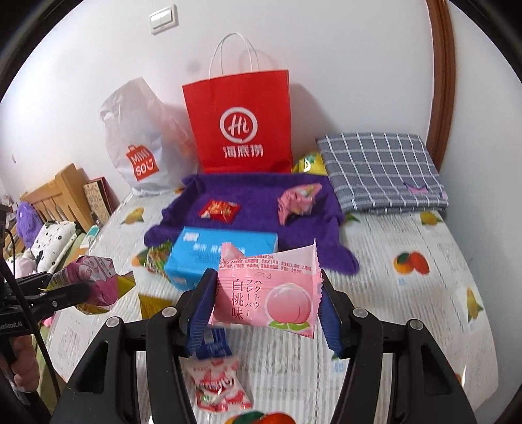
**Give me the longest visible dimension of the small red packet located at (x=222, y=211).**
7.1 cm

**distance camera the small red packet located at (x=222, y=211)**
39.2 cm

**Determine whether the small red packet located at (x=222, y=211) is wider than 6 cm. (yes/no)**
No

**The grey checked cloth located at (x=377, y=173) from the blue box located at (x=196, y=250), distance?**
42.6 cm

**Which is farther from the spot the photo was taken from, the blue box located at (x=196, y=250) or the grey checked cloth located at (x=377, y=173)?**
The grey checked cloth

